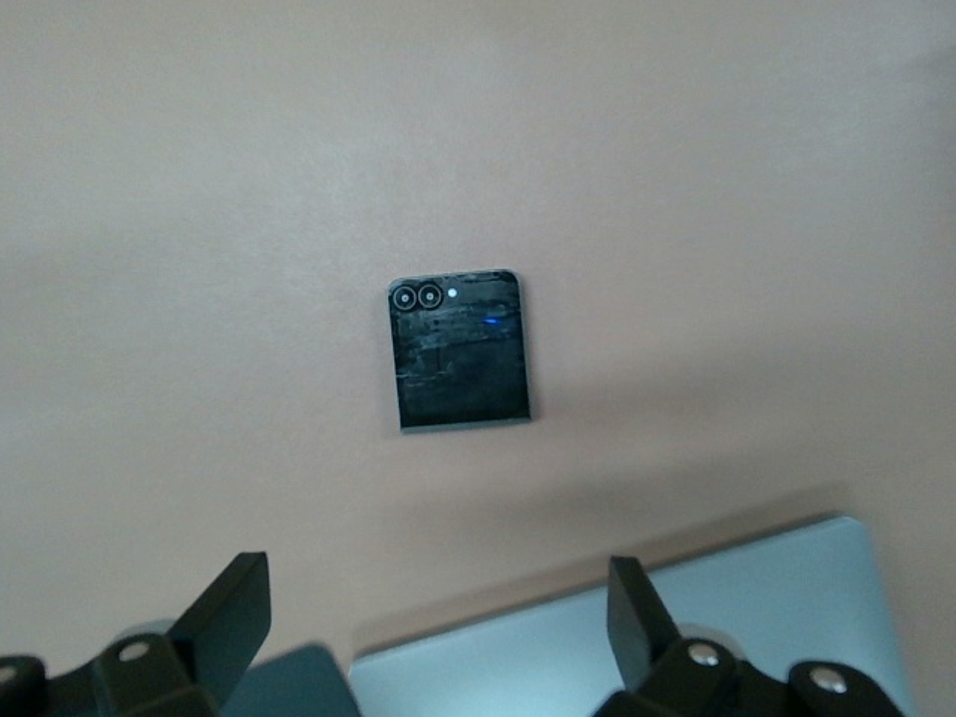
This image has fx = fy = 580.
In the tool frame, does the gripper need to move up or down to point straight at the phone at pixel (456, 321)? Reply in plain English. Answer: Go up.
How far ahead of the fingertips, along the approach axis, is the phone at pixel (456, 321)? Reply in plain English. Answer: About 16 cm along the axis.
